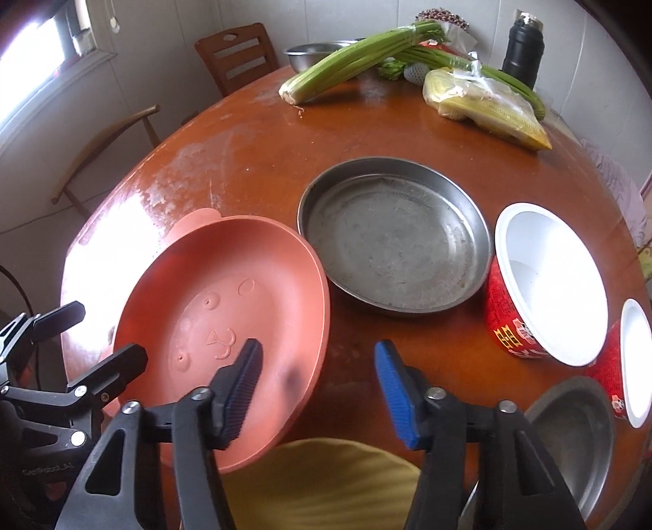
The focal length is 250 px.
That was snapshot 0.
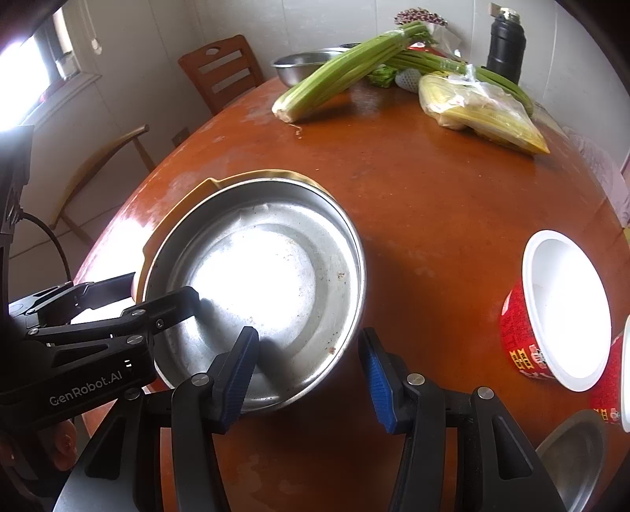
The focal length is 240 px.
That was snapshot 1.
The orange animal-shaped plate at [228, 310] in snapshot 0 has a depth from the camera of 151 mm.
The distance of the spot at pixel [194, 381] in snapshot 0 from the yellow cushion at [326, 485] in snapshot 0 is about 97 mm.
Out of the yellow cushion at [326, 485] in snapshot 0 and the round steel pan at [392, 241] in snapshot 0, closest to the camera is the yellow cushion.
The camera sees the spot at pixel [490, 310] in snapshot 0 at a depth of 128 mm.
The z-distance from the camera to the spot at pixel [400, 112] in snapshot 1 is 291 mm.
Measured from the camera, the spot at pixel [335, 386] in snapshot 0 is 131 mm away.
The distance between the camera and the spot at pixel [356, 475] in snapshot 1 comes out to 101 mm.
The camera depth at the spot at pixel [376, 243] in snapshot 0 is 173 mm.
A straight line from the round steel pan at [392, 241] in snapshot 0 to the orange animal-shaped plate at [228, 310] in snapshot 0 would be 121 mm long.
